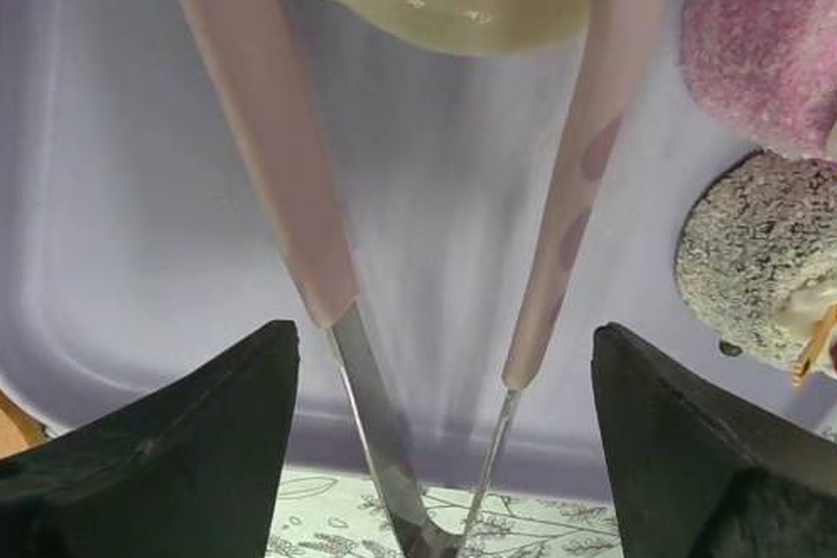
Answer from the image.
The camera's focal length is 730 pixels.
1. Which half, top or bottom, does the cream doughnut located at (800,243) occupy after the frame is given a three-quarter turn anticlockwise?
Bottom.
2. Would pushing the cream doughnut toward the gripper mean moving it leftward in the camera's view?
Yes.
